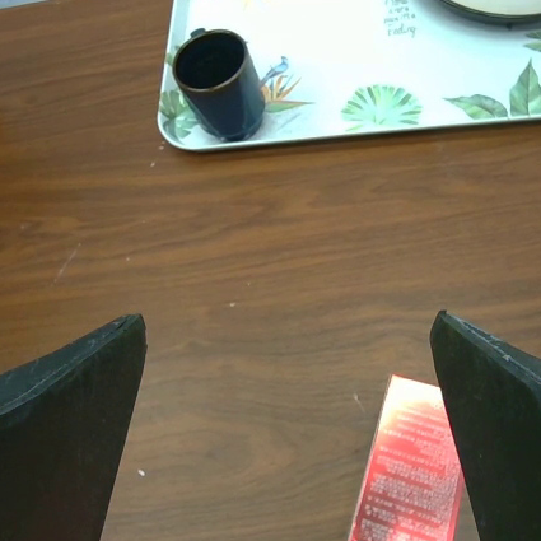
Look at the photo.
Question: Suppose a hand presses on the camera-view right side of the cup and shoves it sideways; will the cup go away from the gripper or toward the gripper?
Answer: Away from the gripper

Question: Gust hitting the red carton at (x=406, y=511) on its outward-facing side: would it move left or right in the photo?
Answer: Left

